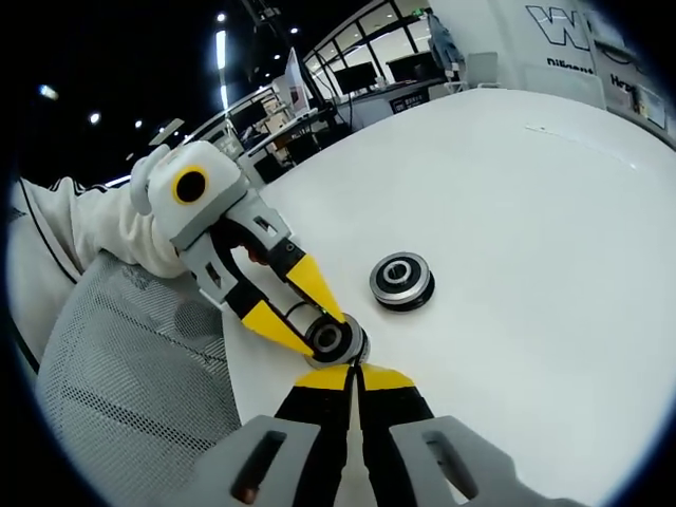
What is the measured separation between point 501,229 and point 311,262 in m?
0.153

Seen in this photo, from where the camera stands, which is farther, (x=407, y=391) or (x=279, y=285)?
(x=279, y=285)

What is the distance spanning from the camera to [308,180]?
1.407 feet

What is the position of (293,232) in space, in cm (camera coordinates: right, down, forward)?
(-7.4, -3.6, 29.0)

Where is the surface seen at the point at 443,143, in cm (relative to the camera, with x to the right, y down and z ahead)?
(15.9, -19.6, 31.5)

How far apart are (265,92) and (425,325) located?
5247 millimetres

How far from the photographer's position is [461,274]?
0.474ft

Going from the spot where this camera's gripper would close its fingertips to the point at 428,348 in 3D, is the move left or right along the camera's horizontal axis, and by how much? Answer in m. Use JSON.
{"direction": "right", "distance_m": 0.043}

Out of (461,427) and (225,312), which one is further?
(225,312)

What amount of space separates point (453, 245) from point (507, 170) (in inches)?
5.70

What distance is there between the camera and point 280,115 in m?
3.214

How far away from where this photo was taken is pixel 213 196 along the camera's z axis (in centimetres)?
12.7

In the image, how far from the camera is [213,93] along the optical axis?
292.4cm

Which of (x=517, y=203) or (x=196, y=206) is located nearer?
(x=196, y=206)

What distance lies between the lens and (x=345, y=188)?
322 millimetres

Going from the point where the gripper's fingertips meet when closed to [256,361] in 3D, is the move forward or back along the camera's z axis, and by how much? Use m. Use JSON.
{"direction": "forward", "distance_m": 0.038}

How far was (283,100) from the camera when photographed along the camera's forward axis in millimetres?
3348

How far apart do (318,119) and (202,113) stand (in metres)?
4.720

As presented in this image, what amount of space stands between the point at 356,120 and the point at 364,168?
2.255 meters

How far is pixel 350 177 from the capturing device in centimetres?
34.5

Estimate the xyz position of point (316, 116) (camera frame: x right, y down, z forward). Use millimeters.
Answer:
(-106, -472, 626)

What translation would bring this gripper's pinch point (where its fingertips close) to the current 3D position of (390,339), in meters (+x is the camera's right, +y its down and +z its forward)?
(0.023, -0.011, 0.009)

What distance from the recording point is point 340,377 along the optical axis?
0.088m

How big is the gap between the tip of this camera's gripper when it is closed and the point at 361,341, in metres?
0.014

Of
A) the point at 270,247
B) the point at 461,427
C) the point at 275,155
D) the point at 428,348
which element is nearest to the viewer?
the point at 461,427

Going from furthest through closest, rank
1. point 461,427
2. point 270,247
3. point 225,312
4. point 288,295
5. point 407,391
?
point 225,312 → point 288,295 → point 270,247 → point 407,391 → point 461,427

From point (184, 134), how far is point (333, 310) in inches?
217.92
